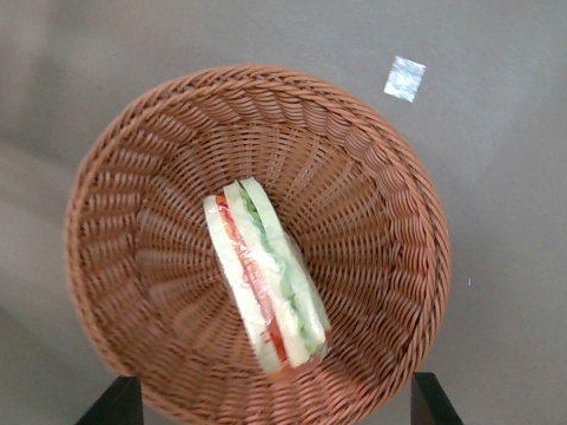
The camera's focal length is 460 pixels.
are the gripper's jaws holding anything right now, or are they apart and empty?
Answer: apart and empty
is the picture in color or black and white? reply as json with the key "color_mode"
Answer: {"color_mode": "color"}
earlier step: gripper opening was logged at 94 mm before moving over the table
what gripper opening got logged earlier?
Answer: the gripper opening was logged at 94 mm.
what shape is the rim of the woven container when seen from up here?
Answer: it's round, roughly a circle.
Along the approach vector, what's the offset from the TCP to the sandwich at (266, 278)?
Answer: 13.7 centimetres
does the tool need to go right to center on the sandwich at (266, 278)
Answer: no
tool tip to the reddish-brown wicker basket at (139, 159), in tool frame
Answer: 11.9 centimetres left; 6.1 centimetres up; 20.9 centimetres forward
